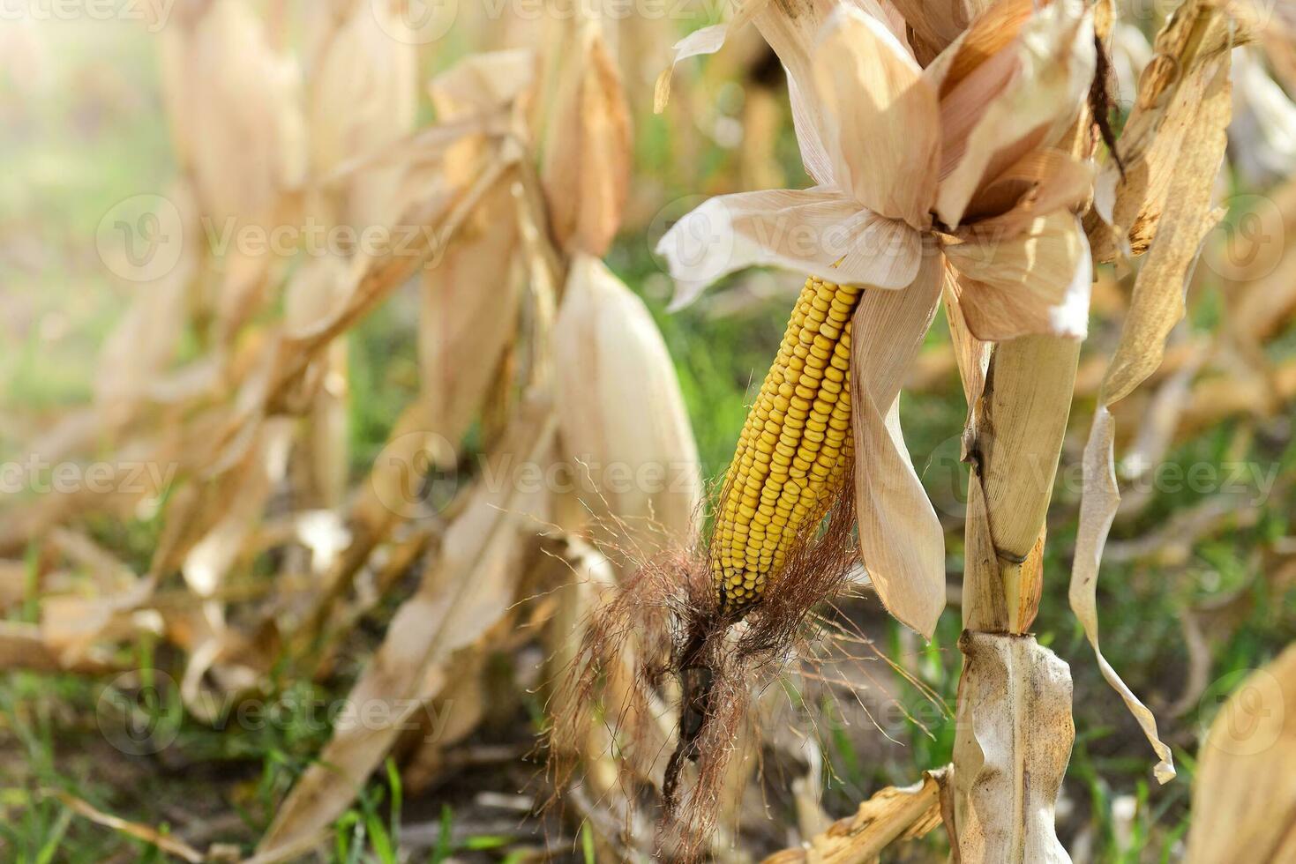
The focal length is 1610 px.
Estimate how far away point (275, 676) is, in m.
1.050
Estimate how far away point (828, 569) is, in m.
0.779
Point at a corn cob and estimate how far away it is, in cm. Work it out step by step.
Pixel: (788, 449)
Edges: (734, 612), (840, 285)
Span in the image = sqrt((840 - 734)**2 + (612 - 285)**2) = 344 px
Real span ~ 15.6 cm
Depth = focal length * real span / span in the image = 1610 * 15.6 / 344 = 73.0 cm
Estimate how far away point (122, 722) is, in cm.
108.9
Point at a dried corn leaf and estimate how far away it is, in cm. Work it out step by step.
Pixel: (887, 453)
Edges: (884, 290), (902, 621)
Span in the image = sqrt((902 - 884)**2 + (621 - 290)**2) = 331 px
Real span ~ 14.8 cm
Depth = focal length * real span / span in the image = 1610 * 14.8 / 331 = 72.0 cm
